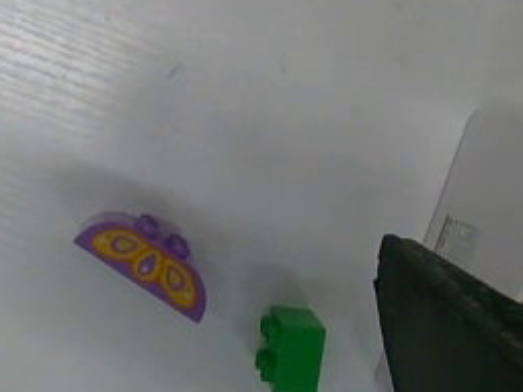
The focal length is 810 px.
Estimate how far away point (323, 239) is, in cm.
37.2
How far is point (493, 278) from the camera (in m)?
0.294
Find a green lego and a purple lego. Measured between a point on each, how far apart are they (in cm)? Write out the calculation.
Green lego: pixel (290, 358), depth ~ 34.3 cm
Purple lego: pixel (148, 253), depth ~ 33.6 cm
Offset across the image ~ 7.5 cm
Depth offset = 34.3 - 33.6 = 0.7 cm
Distance = sqrt(offset across the image**2 + depth offset**2) = sqrt(7.5**2 + 0.7**2) = 7.5 cm
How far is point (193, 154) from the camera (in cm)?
36.6
